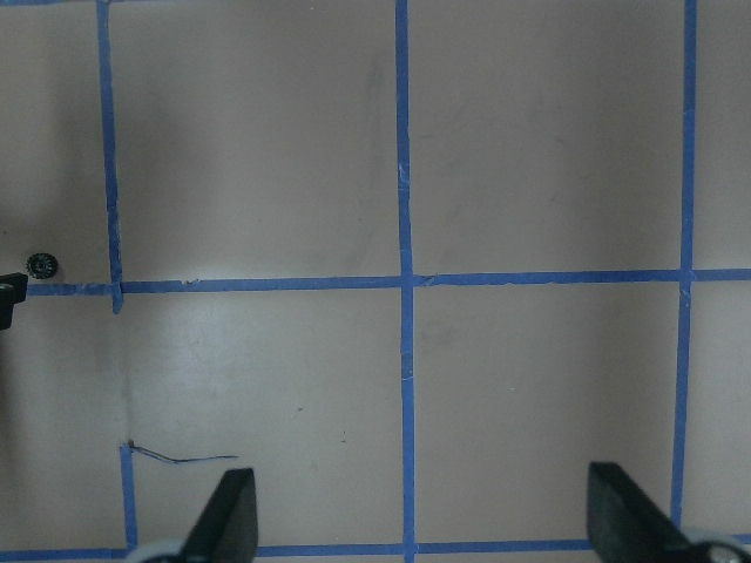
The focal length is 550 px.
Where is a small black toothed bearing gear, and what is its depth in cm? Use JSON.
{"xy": [40, 264], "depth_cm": 45.8}
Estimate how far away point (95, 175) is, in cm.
45.4
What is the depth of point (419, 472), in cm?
48.7
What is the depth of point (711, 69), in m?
0.45
